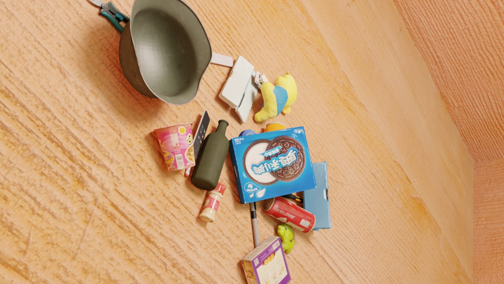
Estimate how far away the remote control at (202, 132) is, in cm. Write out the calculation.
Opposite edges: (207, 113), (194, 157)
Real size parallel to the image plane ≈ 12.7 cm
Size in pixels = sqrt((207 - 194)^2 + (157 - 113)^2) = 46 px
Focal length ≈ 360 px
Depth = focal length * real size / size in pixels = 360 * 12.7 / 46 = 99.4 cm
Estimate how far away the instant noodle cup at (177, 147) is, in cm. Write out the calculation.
Opposite edges: (172, 125), (179, 170)
Real size parallel to the image plane ≈ 11.2 cm
Size in pixels = sqrt((179 - 172)^2 + (170 - 125)^2) = 46 px
Depth = focal length * real size / size in pixels = 360 * 11.2 / 46 = 87.7 cm
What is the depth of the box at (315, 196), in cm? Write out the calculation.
Opposite edges: (313, 163), (318, 230)
Real size parallel to the image plane ≈ 23.8 cm
Size in pixels = sqrt((318 - 313)^2 + (230 - 163)^2) = 67 px
Depth = focal length * real size / size in pixels = 360 * 23.8 / 67 = 127.9 cm
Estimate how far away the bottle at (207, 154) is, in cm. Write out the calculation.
Opposite edges: (224, 119), (201, 189)
Real size parallel to the image plane ≈ 20.2 cm
Size in pixels = sqrt((224 - 201)^2 + (189 - 119)^2) = 74 px
Depth = focal length * real size / size in pixels = 360 * 20.2 / 74 = 98.3 cm
